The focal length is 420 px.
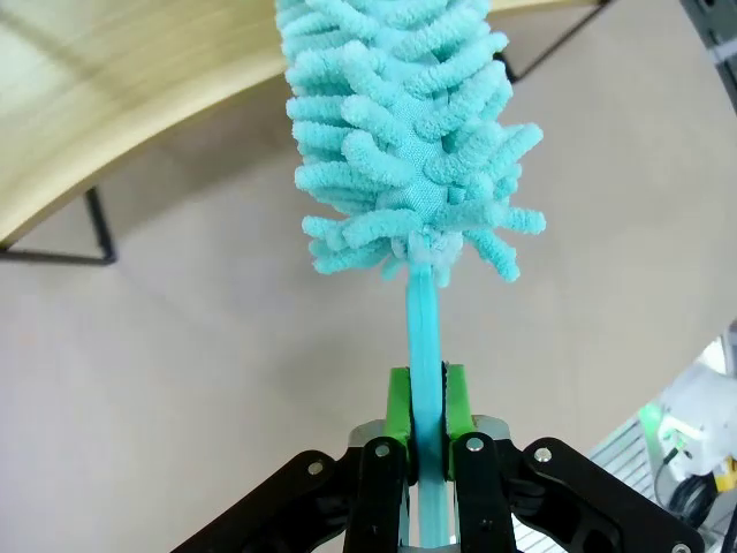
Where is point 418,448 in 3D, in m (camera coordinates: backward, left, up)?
(-0.122, -0.015, -0.052)

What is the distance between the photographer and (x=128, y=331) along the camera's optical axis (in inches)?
12.36

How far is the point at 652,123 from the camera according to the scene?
38.3 centimetres

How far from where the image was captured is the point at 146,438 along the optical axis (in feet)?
1.040

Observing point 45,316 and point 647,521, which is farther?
point 45,316

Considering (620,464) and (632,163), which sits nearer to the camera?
(632,163)

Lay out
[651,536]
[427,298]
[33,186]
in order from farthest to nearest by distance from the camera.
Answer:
[33,186] > [427,298] > [651,536]

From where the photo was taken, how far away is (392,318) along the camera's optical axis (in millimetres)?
345

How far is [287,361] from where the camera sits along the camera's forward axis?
0.334m

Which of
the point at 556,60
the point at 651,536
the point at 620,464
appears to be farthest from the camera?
the point at 620,464

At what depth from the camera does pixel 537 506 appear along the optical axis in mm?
94

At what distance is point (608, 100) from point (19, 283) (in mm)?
629

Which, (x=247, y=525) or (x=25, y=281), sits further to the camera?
(x=25, y=281)

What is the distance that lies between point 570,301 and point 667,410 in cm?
39.0

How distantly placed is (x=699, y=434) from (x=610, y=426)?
26.9 cm

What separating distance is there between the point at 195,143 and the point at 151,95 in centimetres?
16.9

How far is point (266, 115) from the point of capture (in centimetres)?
32.7

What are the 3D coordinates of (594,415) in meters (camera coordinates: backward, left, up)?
(-0.378, -0.234, -0.138)

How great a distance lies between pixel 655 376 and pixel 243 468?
17.45 inches

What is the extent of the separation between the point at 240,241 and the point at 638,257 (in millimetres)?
394

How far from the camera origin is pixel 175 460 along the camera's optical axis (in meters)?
0.321

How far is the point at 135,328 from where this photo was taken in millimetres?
315

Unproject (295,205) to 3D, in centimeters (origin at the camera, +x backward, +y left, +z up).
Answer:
(-33.2, 6.1, 6.2)
